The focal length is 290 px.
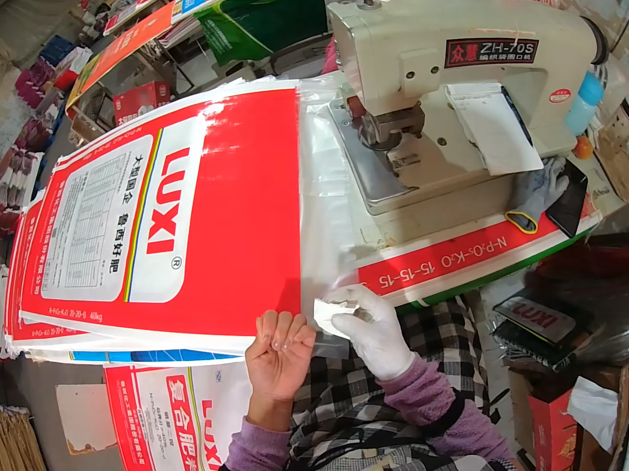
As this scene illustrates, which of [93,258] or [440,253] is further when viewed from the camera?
[93,258]

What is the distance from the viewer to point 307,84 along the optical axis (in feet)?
1.938

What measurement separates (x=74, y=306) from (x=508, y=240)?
2.959ft

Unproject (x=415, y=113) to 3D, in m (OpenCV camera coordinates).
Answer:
(0.152, -0.180, 0.376)

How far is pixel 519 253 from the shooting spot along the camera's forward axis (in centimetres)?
39.7

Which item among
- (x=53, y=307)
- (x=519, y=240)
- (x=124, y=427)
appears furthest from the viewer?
(x=124, y=427)

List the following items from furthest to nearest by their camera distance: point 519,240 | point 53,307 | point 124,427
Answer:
point 124,427, point 53,307, point 519,240

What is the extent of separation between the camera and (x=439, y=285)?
412mm

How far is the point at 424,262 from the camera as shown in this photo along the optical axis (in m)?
0.431

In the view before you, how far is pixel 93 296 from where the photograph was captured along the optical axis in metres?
0.461

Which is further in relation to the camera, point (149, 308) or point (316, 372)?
point (316, 372)

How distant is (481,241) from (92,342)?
0.782 m

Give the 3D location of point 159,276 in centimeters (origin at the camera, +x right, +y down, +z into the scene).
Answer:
(-27.1, 7.0, 44.6)

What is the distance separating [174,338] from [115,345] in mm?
161

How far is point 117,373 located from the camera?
87.3cm

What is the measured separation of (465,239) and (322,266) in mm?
243

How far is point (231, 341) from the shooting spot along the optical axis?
417mm

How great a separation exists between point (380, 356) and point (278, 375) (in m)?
0.132

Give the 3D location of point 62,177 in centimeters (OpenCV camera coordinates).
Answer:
(-82.8, -21.3, 65.9)

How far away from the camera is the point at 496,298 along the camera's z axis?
0.988 m

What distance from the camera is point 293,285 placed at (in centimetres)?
43.3

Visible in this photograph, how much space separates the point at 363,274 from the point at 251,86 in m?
0.498

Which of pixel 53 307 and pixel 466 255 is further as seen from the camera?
pixel 53 307
